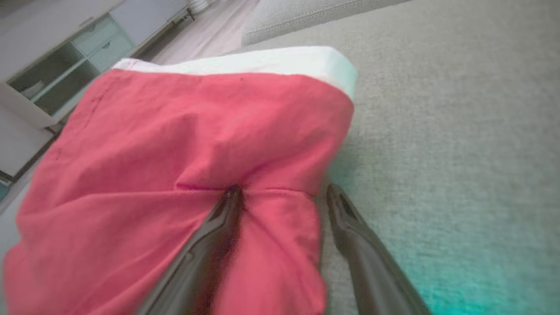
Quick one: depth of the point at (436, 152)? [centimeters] 8.8 cm
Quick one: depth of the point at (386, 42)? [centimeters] 15.2 cm
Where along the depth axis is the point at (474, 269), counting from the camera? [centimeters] 6.3 cm
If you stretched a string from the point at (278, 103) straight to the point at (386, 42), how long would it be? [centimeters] 12.3 cm
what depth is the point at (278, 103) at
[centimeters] 8.4 cm
